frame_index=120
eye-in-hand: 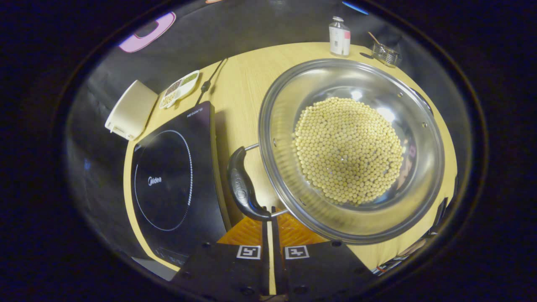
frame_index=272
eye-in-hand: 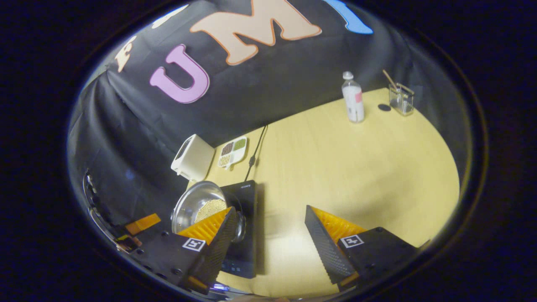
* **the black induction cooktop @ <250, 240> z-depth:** 26.0 centimetres
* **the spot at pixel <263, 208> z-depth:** 36.0 centimetres
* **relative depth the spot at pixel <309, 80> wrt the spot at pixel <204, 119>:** -13.7 centimetres
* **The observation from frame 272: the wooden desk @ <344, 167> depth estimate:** 31.7 centimetres
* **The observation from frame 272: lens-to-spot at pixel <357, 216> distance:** 22.1 centimetres
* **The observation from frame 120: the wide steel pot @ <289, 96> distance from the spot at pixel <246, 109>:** 9.6 centimetres
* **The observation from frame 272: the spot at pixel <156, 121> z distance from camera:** 52.0 centimetres
